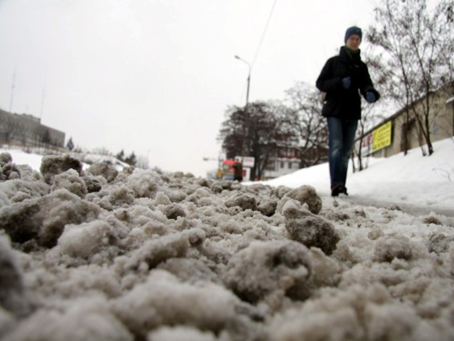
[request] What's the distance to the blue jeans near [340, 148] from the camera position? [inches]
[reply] 153.6 in.
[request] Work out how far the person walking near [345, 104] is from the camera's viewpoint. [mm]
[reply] That's 3863 mm.
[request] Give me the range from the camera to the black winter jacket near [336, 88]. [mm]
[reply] 3836 mm or so.
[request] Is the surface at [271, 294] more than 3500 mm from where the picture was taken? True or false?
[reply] False
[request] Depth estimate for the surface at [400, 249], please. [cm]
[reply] The depth is 203.5 cm.
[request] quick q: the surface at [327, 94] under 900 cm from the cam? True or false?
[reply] True
